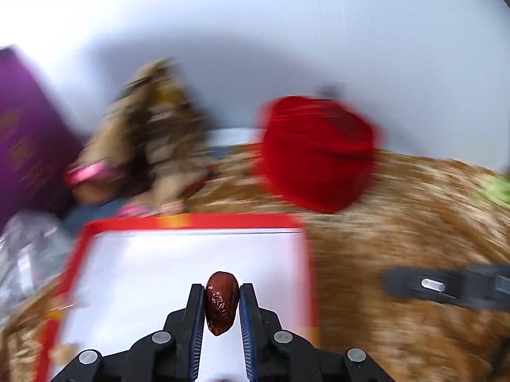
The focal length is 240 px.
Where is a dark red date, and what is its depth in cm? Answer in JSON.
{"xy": [218, 304], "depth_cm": 11.5}
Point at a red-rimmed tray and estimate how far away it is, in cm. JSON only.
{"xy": [190, 220], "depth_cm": 25.6}
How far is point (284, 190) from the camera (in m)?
0.265
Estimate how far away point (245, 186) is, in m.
0.298
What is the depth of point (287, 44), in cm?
27.3
